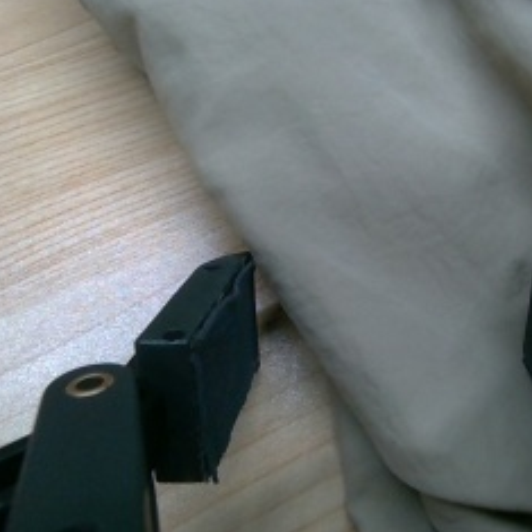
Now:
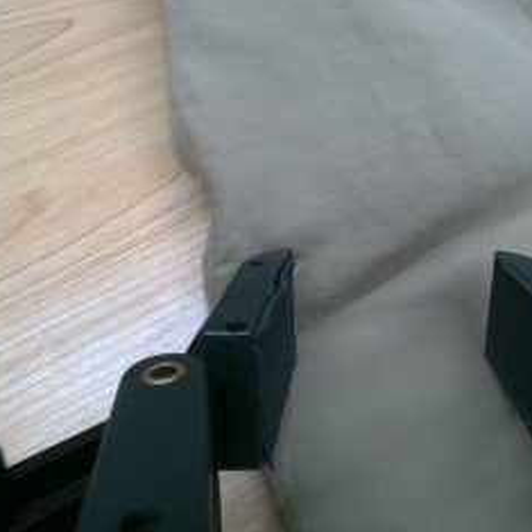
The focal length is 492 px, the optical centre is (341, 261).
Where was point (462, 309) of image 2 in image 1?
moved
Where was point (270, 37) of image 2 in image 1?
out of view
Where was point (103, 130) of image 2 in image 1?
out of view
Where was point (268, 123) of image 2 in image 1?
out of view
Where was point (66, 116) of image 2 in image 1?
out of view
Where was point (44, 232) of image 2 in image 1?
out of view
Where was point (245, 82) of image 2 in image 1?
out of view
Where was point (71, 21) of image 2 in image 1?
out of view
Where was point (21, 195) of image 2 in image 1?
out of view
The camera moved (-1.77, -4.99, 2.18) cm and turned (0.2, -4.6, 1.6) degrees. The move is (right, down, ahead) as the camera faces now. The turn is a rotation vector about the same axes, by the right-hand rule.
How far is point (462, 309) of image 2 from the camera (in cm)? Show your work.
In image 1: it moved, so can't triangulate
Depth ≈ 9.8 cm
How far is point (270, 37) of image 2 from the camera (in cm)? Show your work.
In image 1: out of view, so can't triangulate
Depth ≈ 13.5 cm
